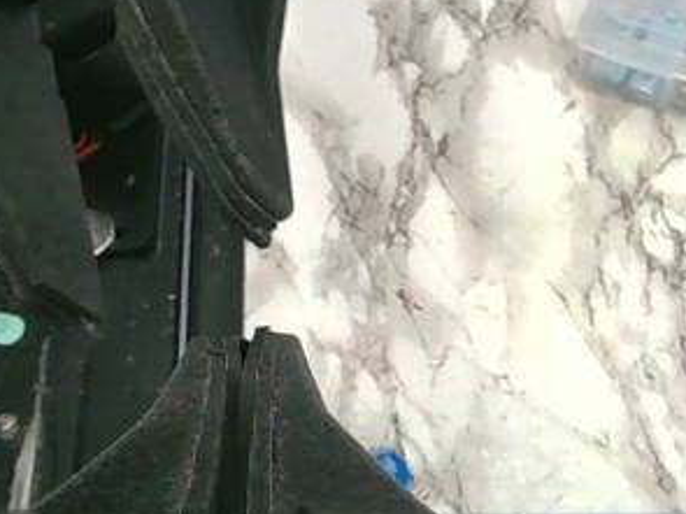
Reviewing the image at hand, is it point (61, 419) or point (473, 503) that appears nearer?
point (473, 503)

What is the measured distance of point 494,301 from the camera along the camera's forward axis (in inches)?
16.41

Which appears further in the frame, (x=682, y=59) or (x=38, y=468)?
(x=682, y=59)

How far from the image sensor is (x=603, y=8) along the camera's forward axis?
0.45m

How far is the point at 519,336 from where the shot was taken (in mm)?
407

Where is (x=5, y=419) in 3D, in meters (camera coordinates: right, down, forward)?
(-0.152, 0.074, 0.405)

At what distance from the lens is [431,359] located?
0.41 metres

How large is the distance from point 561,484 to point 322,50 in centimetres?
26.4

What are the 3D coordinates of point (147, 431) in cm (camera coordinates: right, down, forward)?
(-2.1, 1.9, 9.9)

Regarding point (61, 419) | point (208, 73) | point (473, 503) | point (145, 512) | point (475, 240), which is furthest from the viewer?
point (475, 240)

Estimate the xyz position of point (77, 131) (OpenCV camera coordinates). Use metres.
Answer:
(-0.140, -0.066, 0.474)

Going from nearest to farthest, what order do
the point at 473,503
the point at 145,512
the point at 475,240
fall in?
the point at 145,512 < the point at 473,503 < the point at 475,240

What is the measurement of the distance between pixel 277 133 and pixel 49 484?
30.6cm

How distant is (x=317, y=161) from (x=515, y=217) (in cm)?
10.3

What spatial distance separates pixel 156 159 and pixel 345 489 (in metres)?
0.41

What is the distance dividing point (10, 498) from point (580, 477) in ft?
0.79

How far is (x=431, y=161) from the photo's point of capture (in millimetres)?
459

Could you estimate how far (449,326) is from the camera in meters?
0.41

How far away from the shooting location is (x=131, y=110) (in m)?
0.47

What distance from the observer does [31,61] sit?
0.529ft

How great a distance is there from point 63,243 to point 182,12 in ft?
0.14

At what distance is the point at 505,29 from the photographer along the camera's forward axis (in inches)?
19.58
